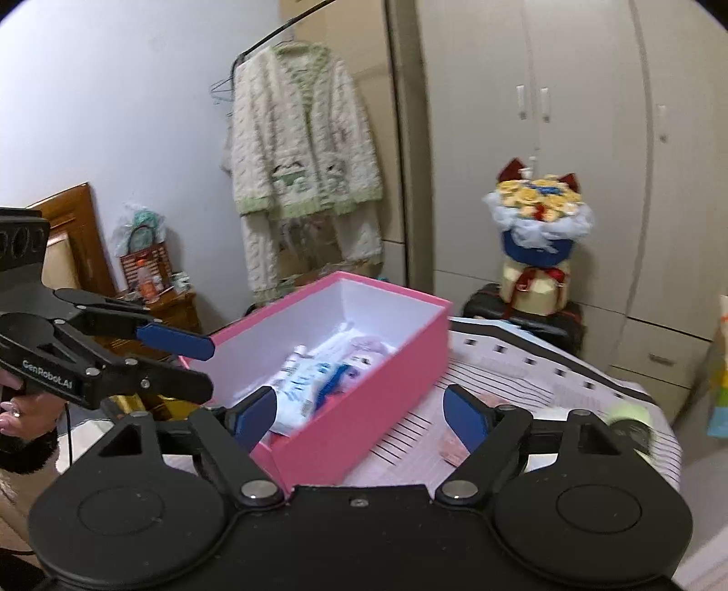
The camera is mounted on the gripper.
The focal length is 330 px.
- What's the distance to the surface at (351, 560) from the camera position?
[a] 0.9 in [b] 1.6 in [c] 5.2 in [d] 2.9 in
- [b]
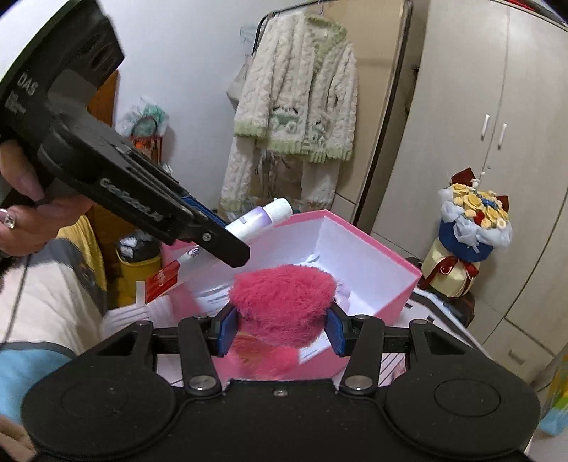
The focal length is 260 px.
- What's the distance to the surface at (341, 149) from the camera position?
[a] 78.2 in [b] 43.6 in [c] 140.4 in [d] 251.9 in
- [b]
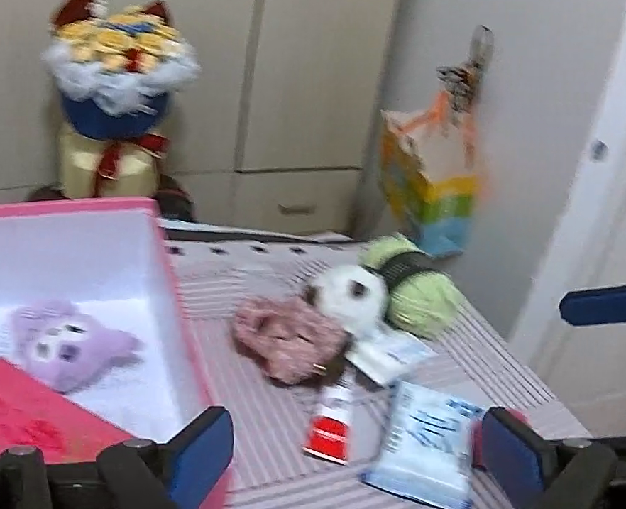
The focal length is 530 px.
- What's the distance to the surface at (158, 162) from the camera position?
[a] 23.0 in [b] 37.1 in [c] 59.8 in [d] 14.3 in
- [b]
